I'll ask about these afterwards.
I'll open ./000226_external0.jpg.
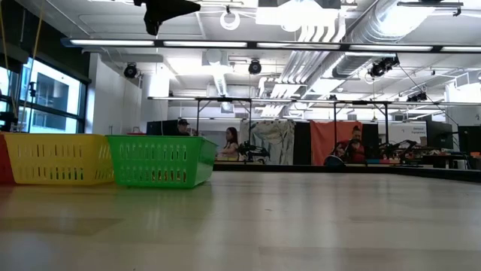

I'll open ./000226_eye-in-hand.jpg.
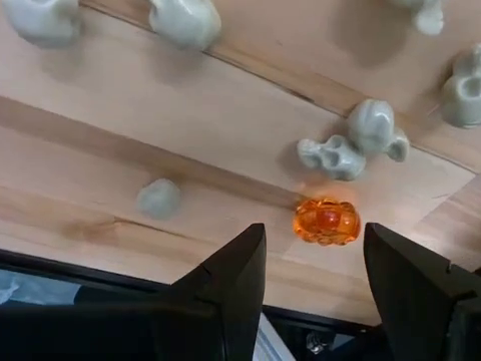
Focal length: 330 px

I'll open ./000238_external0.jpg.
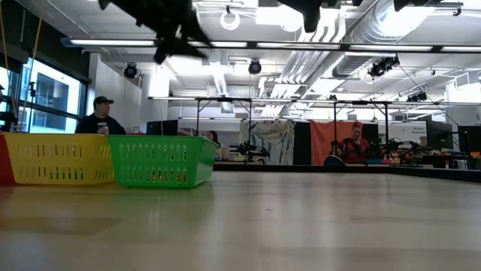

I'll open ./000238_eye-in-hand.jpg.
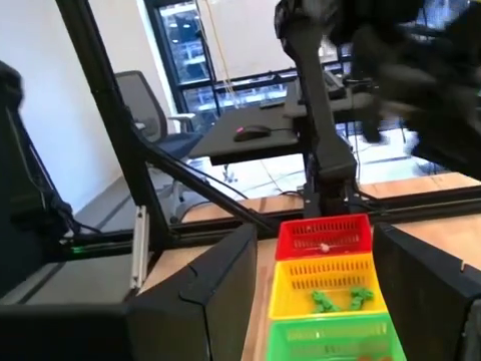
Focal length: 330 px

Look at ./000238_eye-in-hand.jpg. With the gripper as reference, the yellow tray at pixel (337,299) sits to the right.
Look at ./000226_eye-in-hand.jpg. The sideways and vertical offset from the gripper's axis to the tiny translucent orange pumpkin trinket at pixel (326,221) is 0.002 meters right and 0.005 meters up.
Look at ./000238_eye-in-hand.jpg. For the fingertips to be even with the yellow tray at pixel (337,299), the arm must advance 0.286 meters.
